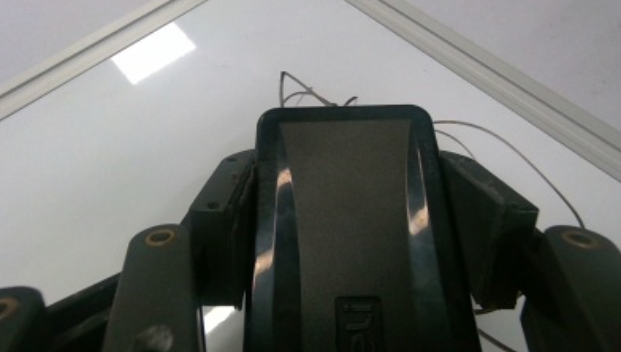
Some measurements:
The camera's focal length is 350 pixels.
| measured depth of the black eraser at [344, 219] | 80 millimeters |
